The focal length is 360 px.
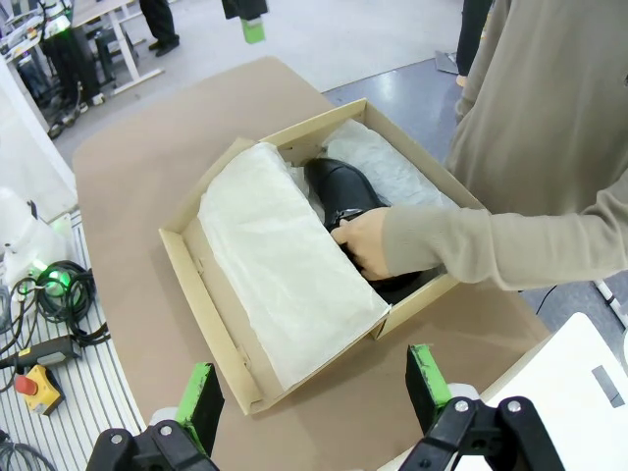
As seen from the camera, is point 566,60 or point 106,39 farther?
point 106,39

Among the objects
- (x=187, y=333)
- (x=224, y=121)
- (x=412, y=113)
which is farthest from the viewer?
(x=412, y=113)

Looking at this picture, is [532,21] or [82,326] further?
[82,326]

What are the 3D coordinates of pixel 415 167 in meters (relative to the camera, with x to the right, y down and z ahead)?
(0.162, -0.120, 0.519)

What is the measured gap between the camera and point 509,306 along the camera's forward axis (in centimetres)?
45.5

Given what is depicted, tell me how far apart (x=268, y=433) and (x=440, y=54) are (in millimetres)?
2365

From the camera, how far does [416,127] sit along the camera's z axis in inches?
68.94

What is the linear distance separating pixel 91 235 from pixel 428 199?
66.2cm

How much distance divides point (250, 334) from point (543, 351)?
1.278 ft

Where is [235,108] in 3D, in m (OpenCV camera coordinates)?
(-0.167, -0.318, 0.771)

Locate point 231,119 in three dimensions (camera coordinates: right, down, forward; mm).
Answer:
(-174, -285, 755)

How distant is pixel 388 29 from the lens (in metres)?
2.21

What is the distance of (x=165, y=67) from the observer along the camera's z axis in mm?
2314

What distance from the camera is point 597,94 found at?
0.27m

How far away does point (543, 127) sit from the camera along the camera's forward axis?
0.36 m

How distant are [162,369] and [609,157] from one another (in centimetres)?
67.9

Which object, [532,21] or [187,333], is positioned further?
[187,333]

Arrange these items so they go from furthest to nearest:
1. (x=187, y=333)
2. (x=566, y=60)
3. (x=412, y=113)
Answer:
1. (x=412, y=113)
2. (x=187, y=333)
3. (x=566, y=60)

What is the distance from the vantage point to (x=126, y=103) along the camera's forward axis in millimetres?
2147

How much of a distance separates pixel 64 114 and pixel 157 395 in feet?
8.44

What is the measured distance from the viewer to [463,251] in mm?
334

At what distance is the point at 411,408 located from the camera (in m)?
0.42

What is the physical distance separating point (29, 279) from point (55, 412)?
0.30 m
